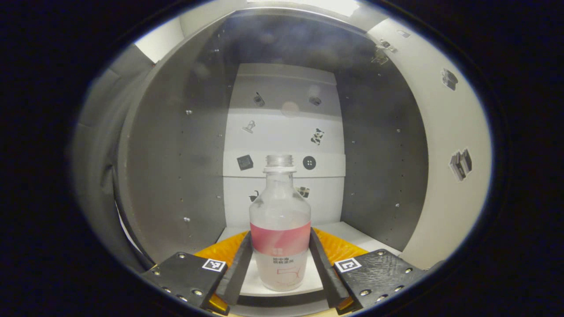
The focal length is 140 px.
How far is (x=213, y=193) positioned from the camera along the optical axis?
0.284 metres

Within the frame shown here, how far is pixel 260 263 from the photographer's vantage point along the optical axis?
0.108 meters

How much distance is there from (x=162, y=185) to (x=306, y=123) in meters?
0.398

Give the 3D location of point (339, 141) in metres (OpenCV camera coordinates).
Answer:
(0.185, -0.068, 0.416)

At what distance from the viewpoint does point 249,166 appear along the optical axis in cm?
37.8

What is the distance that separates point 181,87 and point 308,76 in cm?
46.0

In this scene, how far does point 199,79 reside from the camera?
6.33 inches

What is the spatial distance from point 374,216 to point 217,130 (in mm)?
438

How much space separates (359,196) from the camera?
12.85 inches

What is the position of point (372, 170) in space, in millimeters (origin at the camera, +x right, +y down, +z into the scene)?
(219, 28, 284)

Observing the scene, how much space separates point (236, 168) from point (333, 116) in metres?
0.357

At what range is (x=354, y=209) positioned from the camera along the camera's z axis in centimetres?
33.9

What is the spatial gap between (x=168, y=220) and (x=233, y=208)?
0.869 feet

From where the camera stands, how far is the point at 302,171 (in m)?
0.393

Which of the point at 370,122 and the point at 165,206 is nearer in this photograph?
the point at 165,206

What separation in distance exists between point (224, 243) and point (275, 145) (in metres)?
0.322

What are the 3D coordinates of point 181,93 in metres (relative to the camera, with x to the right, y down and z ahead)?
(-0.126, -0.096, 0.125)

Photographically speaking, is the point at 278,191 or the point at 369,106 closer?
the point at 278,191

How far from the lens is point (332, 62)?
1.207ft

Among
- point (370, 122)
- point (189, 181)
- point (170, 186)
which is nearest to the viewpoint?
point (170, 186)

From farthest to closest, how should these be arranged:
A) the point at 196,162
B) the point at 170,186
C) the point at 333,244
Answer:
the point at 196,162 > the point at 170,186 > the point at 333,244

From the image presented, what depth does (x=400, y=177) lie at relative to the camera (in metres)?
0.197

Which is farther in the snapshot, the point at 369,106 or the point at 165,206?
the point at 369,106
